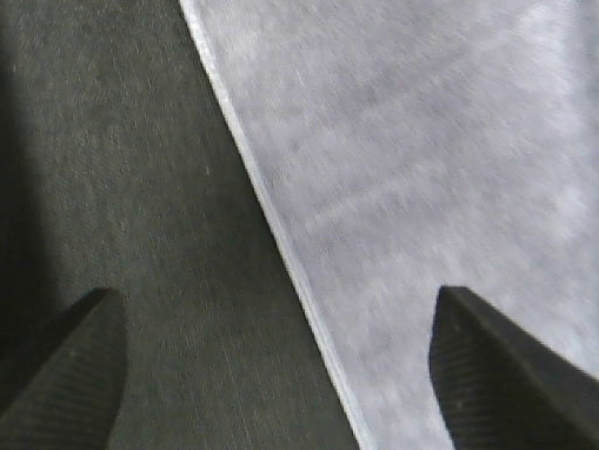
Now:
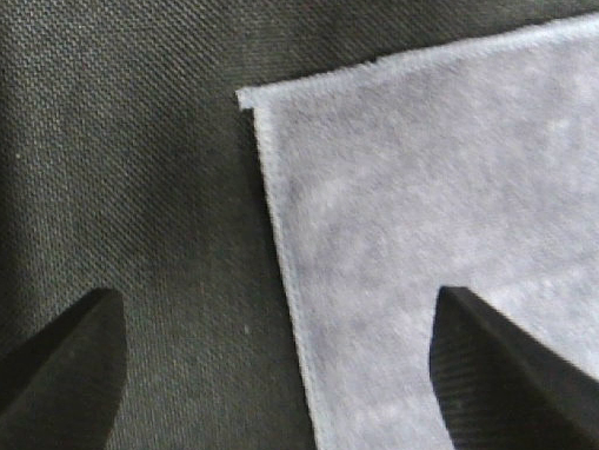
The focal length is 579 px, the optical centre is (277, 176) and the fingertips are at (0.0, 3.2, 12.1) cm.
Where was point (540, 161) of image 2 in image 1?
out of view
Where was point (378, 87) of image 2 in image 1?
out of view
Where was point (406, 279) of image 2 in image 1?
[323, 102]
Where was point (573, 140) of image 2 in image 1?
out of view
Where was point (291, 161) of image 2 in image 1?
[212, 24]
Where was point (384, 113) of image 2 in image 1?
out of view
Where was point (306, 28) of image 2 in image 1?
out of view
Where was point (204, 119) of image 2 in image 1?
[142, 9]
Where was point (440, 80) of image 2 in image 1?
out of view
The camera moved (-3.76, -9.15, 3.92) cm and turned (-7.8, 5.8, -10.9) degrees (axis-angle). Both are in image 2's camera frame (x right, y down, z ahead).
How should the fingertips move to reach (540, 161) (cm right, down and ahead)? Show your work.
Match in image 1: out of view, so can't triangulate
Depth ≈ 18.2 cm
Right of the camera = (x − centre x) × depth ÷ focal length = (540 − 277) × 18.2 ÷ 579 = 8.3 cm
Down from the camera = (y − centre y) × depth ÷ focal length = (161 − 176) × 18.2 ÷ 579 = -0.5 cm
From the fingertips = (right, down, depth) − fingertips = (8.3, -0.5, 18.2) − (0.0, 3.2, 12.1) = (8.3, -3.7, 6.1) cm
Between the fingers? no
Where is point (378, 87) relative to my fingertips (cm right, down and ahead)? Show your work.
Match in image 1: out of view, so can't triangulate
Depth ≈ 17.8 cm
Right of the camera = (x − centre x) × depth ÷ focal length = (378 − 277) × 17.8 ÷ 579 = 3.1 cm
Down from the camera = (y − centre y) × depth ÷ focal length = (87 − 176) × 17.8 ÷ 579 = -2.7 cm
From the fingertips = (right, down, depth) − fingertips = (3.1, -2.7, 17.8) − (0.0, 3.2, 12.1) = (3.1, -5.9, 5.7) cm
Between the fingers? no
